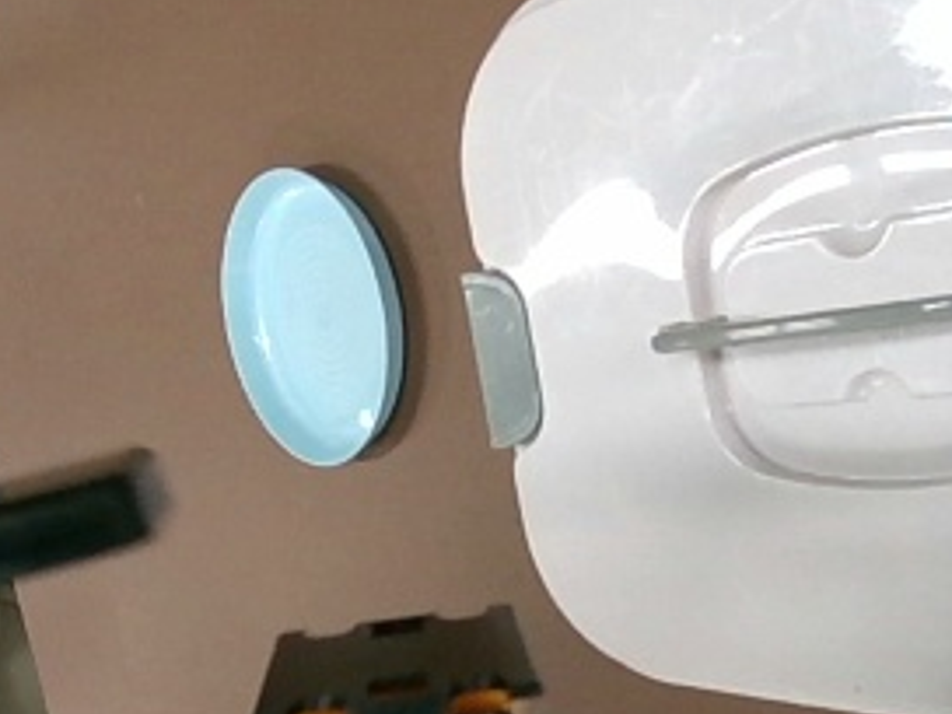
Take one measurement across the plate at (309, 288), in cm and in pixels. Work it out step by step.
Real size ≈ 18.5 cm
Edge pixels: (294, 170), (331, 462)
Size in pixels = sqrt((331 - 294)^2 + (462 - 170)^2) = 294 px
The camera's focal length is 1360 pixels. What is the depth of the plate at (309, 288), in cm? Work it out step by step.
Depth = focal length * real size / size in pixels = 1360 * 18.5 / 294 = 85.6 cm
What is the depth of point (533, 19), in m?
0.452
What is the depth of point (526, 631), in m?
0.768
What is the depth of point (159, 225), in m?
1.000
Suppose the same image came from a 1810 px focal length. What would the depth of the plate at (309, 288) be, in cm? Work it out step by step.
Depth = focal length * real size / size in pixels = 1810 * 18.5 / 294 = 113.9 cm
